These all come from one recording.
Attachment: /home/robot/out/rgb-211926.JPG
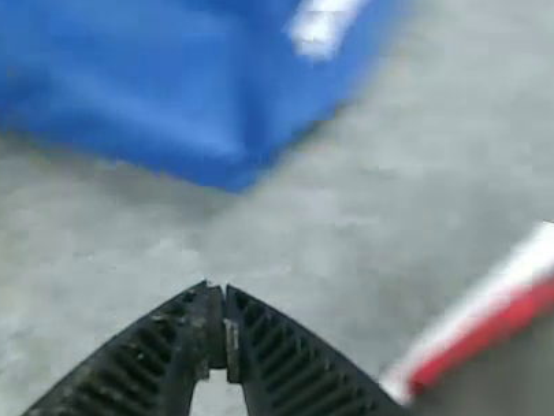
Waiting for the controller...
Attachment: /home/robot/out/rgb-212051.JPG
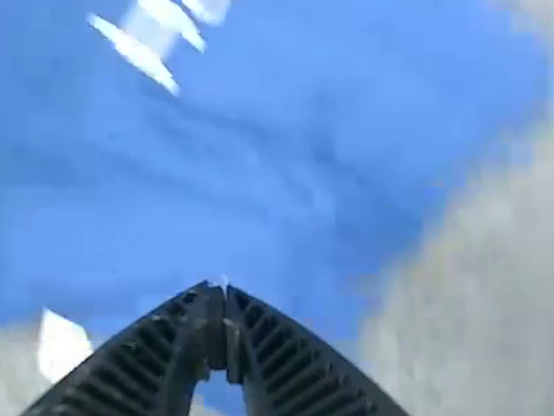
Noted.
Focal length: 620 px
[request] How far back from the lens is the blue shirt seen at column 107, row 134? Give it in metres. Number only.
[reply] 0.198
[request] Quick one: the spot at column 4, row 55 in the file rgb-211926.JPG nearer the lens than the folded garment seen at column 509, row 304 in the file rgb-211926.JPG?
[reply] yes
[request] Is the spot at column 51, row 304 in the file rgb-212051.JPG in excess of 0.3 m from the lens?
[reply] no
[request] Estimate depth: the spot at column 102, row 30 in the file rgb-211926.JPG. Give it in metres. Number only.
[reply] 0.218
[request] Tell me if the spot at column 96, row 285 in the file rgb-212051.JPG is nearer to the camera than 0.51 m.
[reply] yes
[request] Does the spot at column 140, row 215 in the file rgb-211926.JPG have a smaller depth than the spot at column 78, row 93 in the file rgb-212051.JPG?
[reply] no
